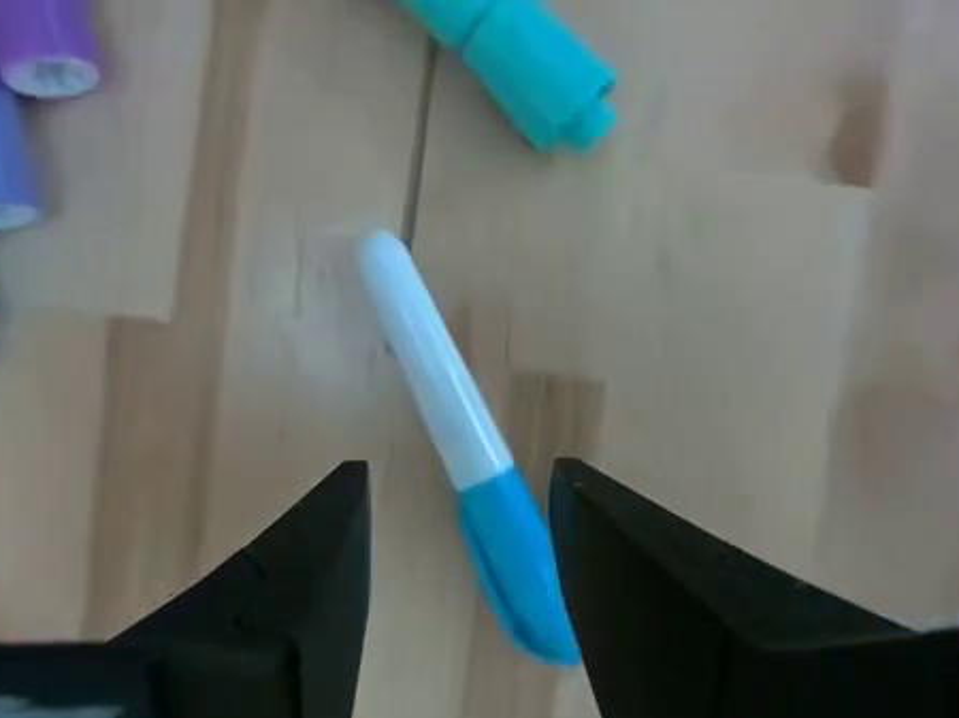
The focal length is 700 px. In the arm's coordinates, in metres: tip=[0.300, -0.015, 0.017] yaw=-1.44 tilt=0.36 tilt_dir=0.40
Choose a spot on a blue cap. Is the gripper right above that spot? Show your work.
Blue cap: at (518, 561)
Going straight down, the gripper lands at: (473, 480)
Gap right in the image ~ 0.009 m
Gap up in the image ~ -0.014 m
Image right, in the arm's axes = (cos(yaw), sin(yaw)) = (cos(-1.44), sin(-1.44)) = (0.130, -0.991)
Image up, in the arm's axes = (-sin(yaw), cos(yaw)) = (0.991, 0.130)
Move = gap right * image right + gap up * image up = 0.009 * (0.130, -0.991) + (-0.014) * (0.991, 0.130) = (-0.013, -0.011) m
New position = tip + move = (0.300, -0.015) + (-0.013, -0.011) = (0.287, -0.026) m
Distance to move = sqrt((-0.013)**2 + (-0.011)**2) = 0.017 m
Lined up (within 0.02 m)? 0.017 < 0.02, so yes
